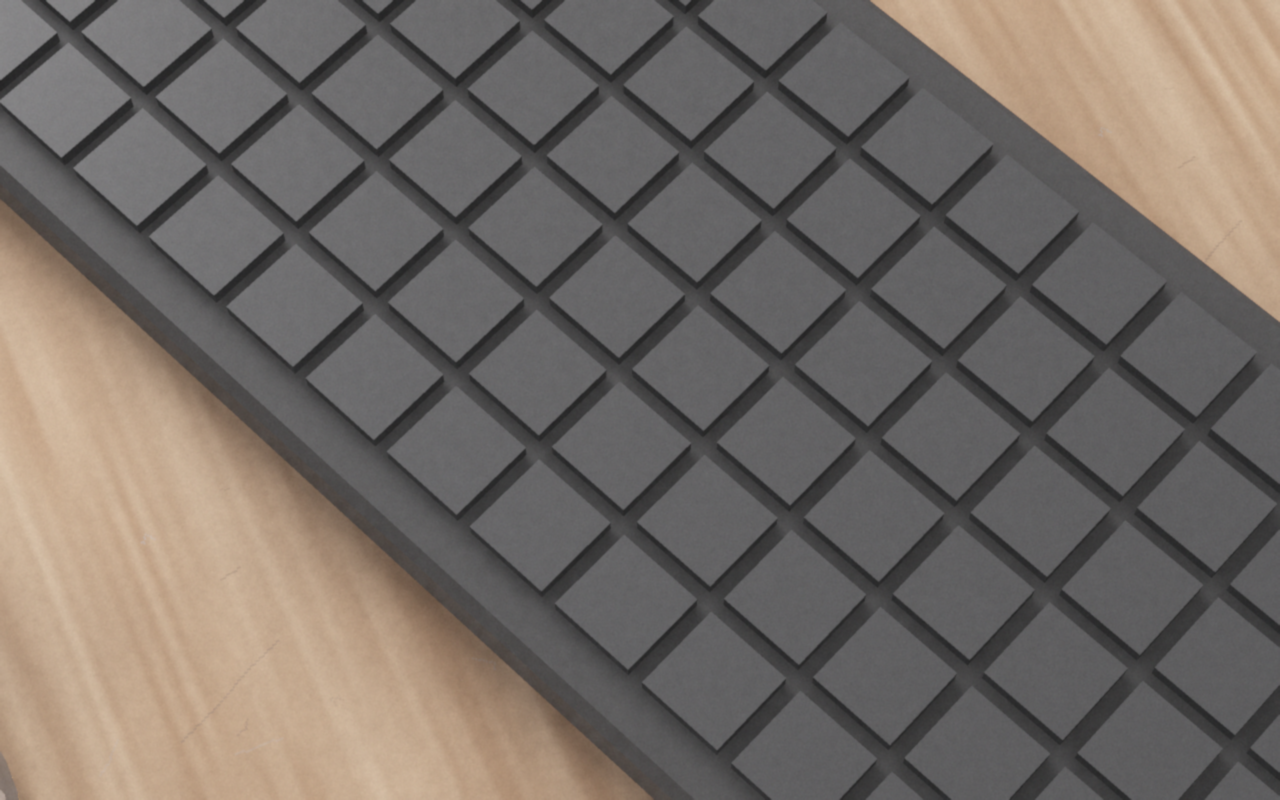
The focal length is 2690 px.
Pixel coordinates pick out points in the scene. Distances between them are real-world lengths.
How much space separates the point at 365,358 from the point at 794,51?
0.09 metres

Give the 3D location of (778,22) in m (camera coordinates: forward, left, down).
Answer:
(0.469, -0.024, -0.066)

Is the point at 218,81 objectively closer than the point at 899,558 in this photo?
No

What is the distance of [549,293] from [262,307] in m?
0.05

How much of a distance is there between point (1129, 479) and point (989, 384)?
28 millimetres

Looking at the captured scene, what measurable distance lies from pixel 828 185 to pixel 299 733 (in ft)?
0.42

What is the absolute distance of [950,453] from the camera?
437 mm

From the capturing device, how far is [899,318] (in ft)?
1.47

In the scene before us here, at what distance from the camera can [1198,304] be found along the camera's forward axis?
45.1 cm

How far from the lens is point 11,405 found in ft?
1.50

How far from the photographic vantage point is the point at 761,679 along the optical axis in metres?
0.42

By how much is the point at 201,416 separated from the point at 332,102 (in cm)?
5.8

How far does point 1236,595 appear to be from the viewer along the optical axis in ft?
1.41

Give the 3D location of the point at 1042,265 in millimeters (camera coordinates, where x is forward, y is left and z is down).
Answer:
(453, -68, -23)

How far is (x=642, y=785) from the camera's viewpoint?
0.43 metres

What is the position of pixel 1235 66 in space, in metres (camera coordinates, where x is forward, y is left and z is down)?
(0.485, -0.107, -0.060)

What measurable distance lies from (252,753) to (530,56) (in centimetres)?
12.9

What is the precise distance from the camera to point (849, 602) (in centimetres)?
42.7

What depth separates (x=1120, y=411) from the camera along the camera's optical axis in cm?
44.0

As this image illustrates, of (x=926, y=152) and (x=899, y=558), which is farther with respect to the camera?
(x=926, y=152)
